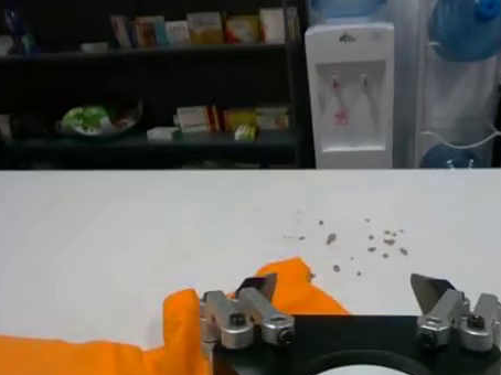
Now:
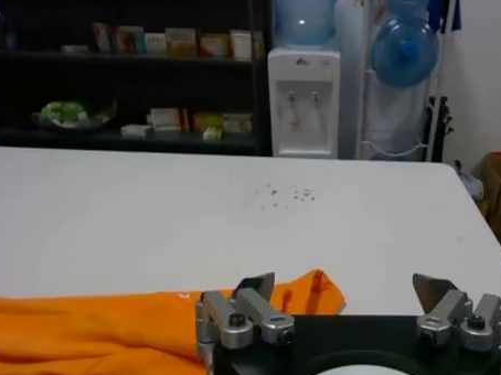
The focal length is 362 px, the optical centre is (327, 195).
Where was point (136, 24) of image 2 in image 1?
[156, 14]
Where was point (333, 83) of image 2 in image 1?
[387, 61]
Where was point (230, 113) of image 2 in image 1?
[264, 107]
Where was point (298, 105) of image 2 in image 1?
[344, 92]
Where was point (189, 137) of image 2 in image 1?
[219, 137]
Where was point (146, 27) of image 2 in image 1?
[166, 15]
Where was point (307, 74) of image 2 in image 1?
[353, 53]
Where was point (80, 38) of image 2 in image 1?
[99, 33]
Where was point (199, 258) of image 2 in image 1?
out of view
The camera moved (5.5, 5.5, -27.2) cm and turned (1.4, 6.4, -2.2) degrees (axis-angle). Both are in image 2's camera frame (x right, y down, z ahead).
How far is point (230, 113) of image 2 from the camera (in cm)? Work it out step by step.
Match in image 1: (264, 107)
Lens distortion: small
Corrected for the turn = (264, 107) rotated by (-1.4, -6.4, 2.2) degrees = (225, 111)
Shift in x = 225 - 230 = -5 px, too small to triangulate
Depth by eye ≈ 189.0 cm
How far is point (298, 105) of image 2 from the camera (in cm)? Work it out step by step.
Match in image 1: (344, 92)
Lens distortion: small
Corrected for the turn = (344, 92) rotated by (-1.4, -6.4, 2.2) degrees = (307, 101)
Shift in x = 307 - 298 = 9 px, too small to triangulate
Depth by eye ≈ 157.7 cm
